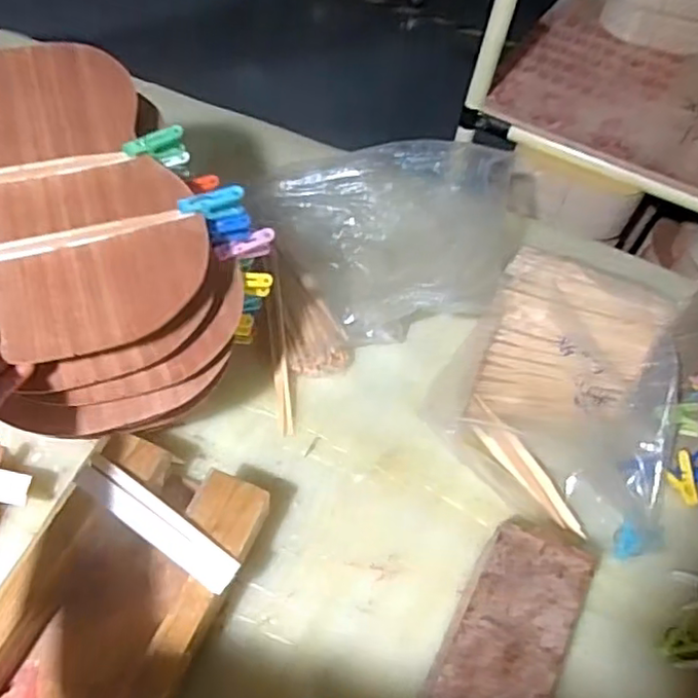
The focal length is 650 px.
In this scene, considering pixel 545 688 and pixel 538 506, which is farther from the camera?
pixel 538 506

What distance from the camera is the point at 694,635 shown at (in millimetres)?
617

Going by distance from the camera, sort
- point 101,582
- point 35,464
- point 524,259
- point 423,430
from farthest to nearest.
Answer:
point 524,259 > point 423,430 > point 35,464 > point 101,582

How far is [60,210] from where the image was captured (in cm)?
54.8

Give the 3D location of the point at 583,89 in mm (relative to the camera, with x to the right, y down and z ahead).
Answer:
(345, -384, 1111)

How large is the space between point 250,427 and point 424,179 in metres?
0.383

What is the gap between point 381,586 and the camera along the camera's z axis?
609 mm

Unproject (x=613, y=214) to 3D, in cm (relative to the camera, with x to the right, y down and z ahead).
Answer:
(37.4, -18.7, 104.6)

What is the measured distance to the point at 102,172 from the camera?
0.571 metres

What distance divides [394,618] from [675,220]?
98.9 centimetres

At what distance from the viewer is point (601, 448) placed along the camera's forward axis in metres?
0.698

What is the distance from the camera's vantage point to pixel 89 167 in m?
0.568

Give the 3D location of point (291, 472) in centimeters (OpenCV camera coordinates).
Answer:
(-6.2, 13.0, 66.7)

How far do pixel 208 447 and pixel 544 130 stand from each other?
69.0 cm

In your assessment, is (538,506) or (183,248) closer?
(183,248)

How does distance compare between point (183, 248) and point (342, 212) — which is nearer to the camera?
point (183, 248)

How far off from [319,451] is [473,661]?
262 mm

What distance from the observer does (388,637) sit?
0.577 metres

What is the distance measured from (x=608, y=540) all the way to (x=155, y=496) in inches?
17.37

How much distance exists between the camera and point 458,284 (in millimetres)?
838

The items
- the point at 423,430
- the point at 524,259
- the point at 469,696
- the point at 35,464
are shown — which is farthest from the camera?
the point at 524,259

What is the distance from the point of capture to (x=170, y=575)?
0.568 meters

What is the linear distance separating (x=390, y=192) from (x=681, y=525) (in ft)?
1.673
